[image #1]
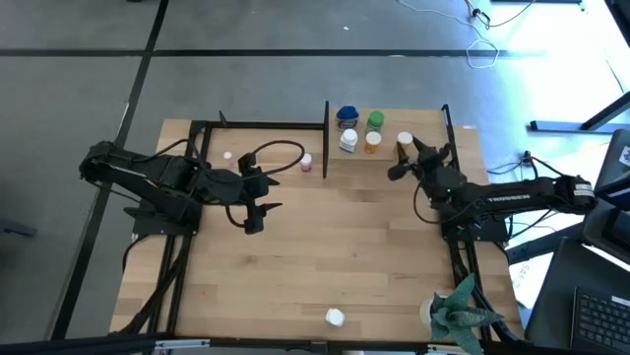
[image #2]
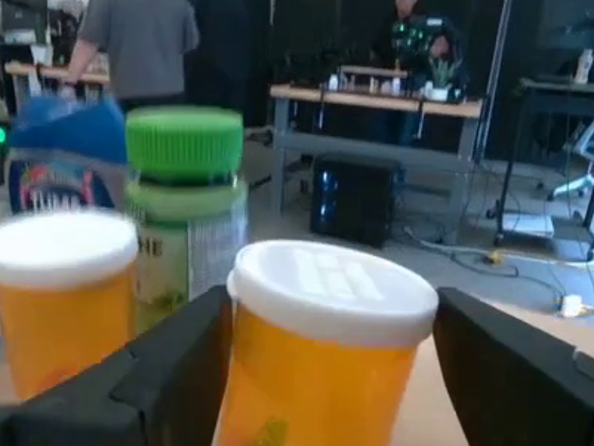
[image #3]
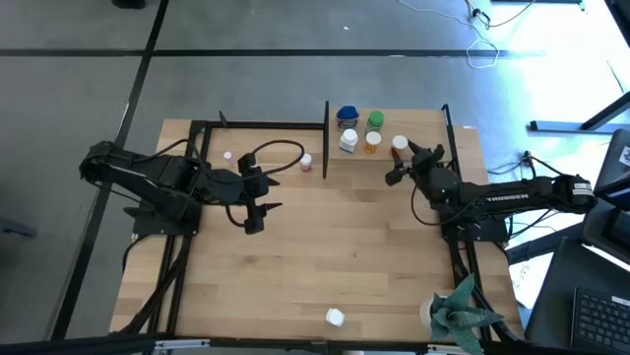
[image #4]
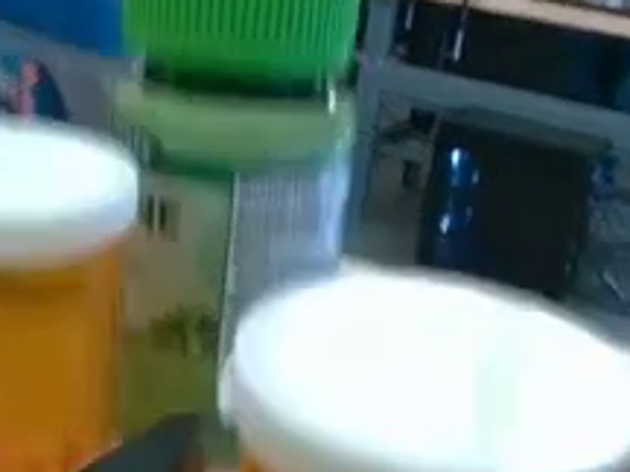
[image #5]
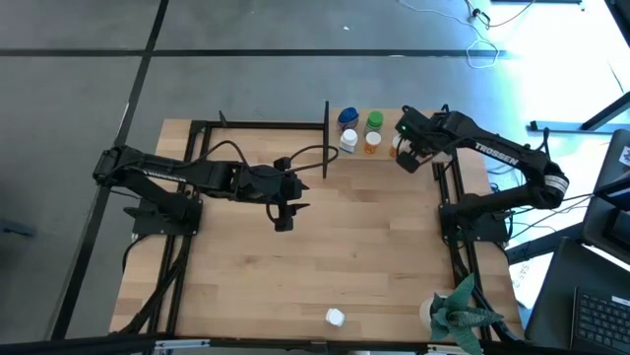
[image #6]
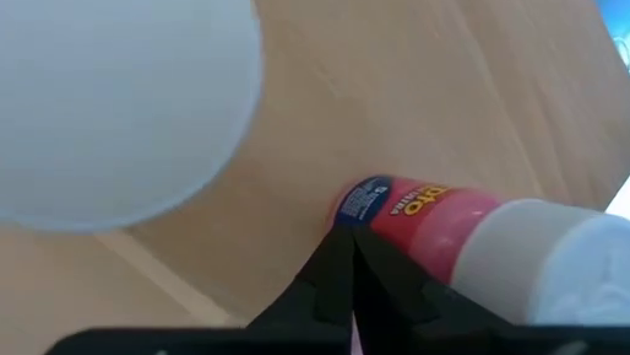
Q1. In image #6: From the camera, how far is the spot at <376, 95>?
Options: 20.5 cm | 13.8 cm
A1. 13.8 cm

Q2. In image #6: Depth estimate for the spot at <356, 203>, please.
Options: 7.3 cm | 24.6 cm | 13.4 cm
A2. 13.4 cm

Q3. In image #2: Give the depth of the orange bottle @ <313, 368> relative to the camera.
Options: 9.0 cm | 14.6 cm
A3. 9.0 cm

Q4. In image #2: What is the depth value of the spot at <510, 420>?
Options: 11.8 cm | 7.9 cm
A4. 7.9 cm

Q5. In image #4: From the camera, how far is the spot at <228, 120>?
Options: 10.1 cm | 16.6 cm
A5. 16.6 cm

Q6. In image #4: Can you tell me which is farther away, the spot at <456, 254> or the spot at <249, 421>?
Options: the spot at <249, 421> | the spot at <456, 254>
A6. the spot at <456, 254>

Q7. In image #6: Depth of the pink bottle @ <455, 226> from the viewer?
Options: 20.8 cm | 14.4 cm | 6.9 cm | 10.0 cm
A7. 10.0 cm

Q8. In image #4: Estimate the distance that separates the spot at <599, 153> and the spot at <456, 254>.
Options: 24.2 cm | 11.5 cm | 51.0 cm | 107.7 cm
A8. 51.0 cm

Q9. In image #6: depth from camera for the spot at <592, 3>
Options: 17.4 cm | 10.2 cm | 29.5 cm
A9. 17.4 cm

